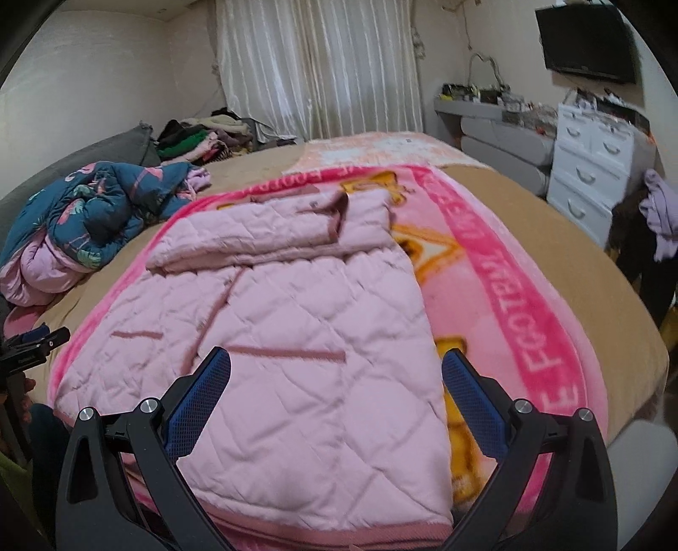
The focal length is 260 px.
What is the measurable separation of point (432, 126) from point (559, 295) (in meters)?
2.883

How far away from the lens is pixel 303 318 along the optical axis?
0.969 feet

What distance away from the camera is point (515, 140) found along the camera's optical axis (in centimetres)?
121.1

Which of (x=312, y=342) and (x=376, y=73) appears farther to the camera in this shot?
(x=376, y=73)

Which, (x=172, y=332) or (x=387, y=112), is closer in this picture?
(x=172, y=332)

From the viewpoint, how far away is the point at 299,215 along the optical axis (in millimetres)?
435

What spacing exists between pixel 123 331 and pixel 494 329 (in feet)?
1.750

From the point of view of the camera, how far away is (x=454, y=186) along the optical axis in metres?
0.617

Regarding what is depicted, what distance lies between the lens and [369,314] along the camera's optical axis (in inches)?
11.27

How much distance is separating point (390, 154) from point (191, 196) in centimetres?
87.9

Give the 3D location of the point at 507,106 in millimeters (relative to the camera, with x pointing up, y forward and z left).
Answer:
(1433, 1452, -1415)

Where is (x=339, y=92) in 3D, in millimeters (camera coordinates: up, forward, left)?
(1944, 2218, -21)

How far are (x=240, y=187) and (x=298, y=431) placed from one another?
1.001m

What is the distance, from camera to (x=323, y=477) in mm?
150

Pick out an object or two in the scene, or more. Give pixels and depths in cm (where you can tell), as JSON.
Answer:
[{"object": "pale patterned blanket", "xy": [382, 148]}, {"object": "bright pink blanket", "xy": [517, 305], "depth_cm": 28.5}, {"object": "pink quilted coat", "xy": [297, 339], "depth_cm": 26.9}]

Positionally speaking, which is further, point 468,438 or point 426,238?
point 426,238

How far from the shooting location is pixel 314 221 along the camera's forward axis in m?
0.408

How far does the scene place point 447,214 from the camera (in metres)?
0.499
